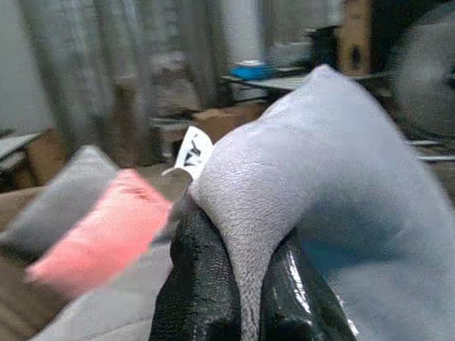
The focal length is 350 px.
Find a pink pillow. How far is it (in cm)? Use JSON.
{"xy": [115, 233], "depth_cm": 56.9}
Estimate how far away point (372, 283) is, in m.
0.10
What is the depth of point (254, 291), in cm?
6.4
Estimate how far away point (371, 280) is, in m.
0.10
